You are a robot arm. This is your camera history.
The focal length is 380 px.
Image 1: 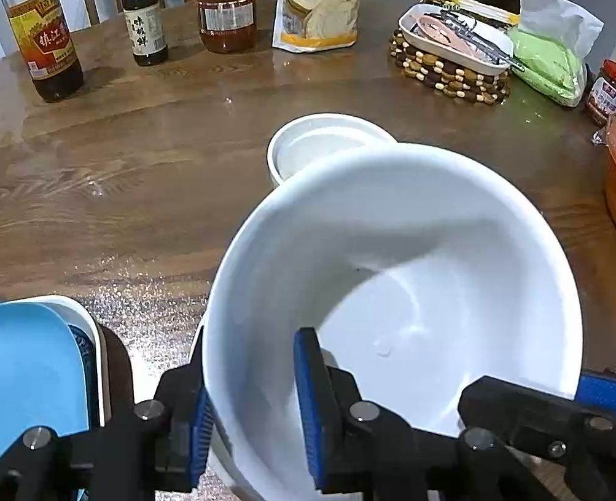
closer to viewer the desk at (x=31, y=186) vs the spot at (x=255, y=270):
the spot at (x=255, y=270)
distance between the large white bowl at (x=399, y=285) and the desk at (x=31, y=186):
321 millimeters
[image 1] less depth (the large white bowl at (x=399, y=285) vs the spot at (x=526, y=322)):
the spot at (x=526, y=322)
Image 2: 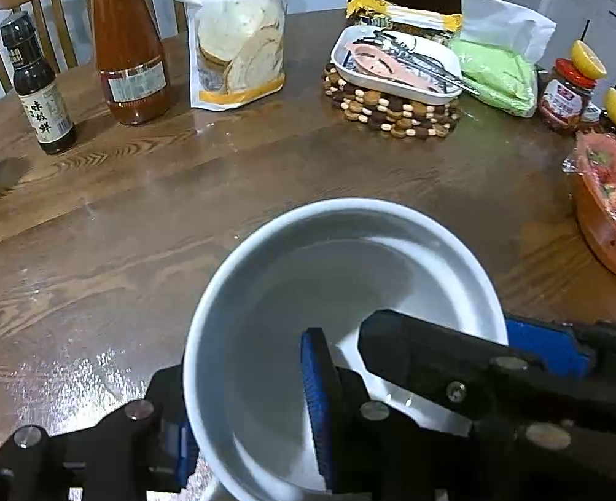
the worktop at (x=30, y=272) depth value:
240 millimeters
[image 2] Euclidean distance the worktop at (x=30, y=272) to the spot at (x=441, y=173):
372 millimeters
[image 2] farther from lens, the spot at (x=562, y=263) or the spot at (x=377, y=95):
the spot at (x=377, y=95)
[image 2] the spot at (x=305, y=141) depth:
348 millimeters
